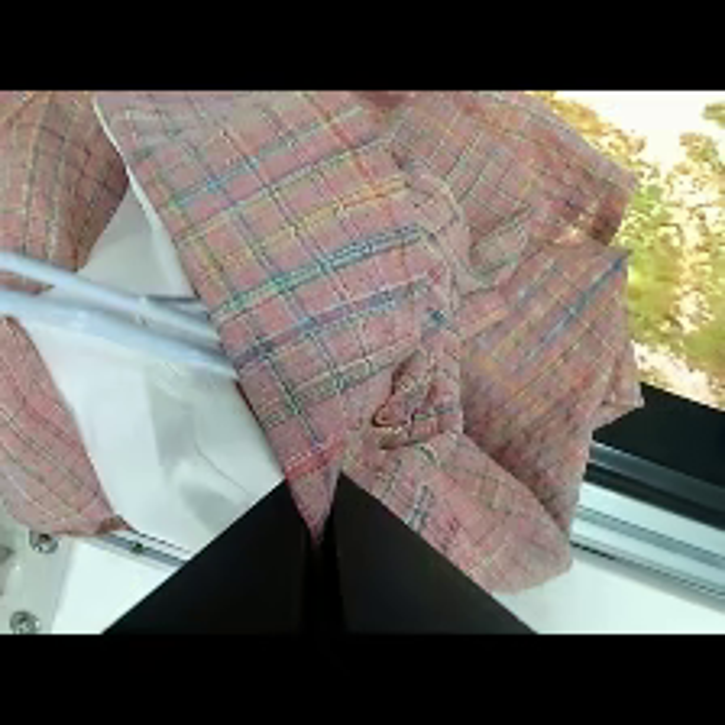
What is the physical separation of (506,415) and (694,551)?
0.148m

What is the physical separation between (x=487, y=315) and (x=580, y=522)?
15.2cm

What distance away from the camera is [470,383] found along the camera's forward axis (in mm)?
362

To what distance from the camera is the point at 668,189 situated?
1.168 ft

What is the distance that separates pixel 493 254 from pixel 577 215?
2.32 inches

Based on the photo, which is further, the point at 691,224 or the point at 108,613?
the point at 108,613

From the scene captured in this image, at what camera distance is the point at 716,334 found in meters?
0.375

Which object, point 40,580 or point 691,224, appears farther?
point 40,580

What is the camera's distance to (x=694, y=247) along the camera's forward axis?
14.25 inches

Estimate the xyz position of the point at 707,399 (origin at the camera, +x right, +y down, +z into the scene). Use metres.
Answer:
(0.206, -0.001, 0.391)

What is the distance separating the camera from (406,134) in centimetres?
32.2

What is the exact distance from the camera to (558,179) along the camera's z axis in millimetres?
350

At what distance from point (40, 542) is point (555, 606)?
326 mm

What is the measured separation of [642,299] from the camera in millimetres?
376

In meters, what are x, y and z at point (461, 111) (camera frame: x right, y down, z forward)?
(0.064, -0.128, 0.326)

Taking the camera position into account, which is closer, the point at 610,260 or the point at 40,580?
the point at 610,260

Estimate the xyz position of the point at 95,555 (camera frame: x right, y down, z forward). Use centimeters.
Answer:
(-14.2, 9.9, 48.1)

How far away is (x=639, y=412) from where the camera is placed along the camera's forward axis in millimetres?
400

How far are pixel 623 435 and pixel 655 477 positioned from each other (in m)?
0.031

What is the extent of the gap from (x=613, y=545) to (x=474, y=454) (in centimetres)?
12.4

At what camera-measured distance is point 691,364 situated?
38.4cm
